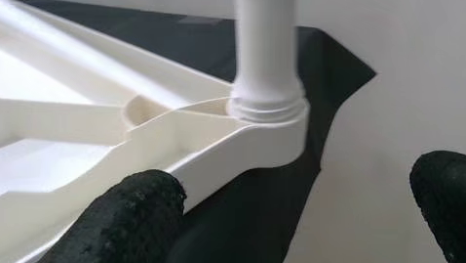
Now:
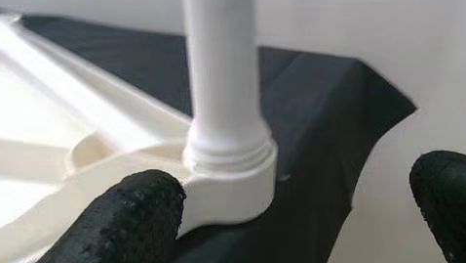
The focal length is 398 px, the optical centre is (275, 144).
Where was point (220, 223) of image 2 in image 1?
[262, 167]
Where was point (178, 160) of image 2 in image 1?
[224, 115]
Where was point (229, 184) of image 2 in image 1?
[272, 132]
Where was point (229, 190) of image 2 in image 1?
[272, 137]
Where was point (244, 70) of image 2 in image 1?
[289, 34]
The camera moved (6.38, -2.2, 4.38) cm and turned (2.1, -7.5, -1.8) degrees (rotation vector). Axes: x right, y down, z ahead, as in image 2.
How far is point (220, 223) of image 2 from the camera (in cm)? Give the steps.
In image 1: (262, 167)
Lens distortion: small
Corrected for the turn = (262, 167) rotated by (-2.1, 7.5, 1.8) degrees = (313, 182)
Disparity in x = 313 - 220 = 93 px
Pixels from centre = 313 - 275 = 38 px
Depth = (focal length * move right - pixels from centre * move ahead) / disparity = (398 * 6.38 - 38 * 4.38) / 93 = (2539.24 - 166.44) / 93 = 2372.8 / 93 = 25.5 cm
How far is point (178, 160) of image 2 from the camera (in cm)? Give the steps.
In image 1: (224, 115)
Lens distortion: small
Corrected for the turn = (224, 115) rotated by (-2.1, 7.5, 1.8) degrees = (277, 129)
Disparity in x = 277 - 178 = 99 px
Pixels from centre = 277 - 275 = 2 px
Depth = (focal length * move right - pixels from centre * move ahead) / disparity = (398 * 6.38 - 2 * 4.38) / 99 = (2539.24 - 8.76) / 99 = 2530.48 / 99 = 25.6 cm
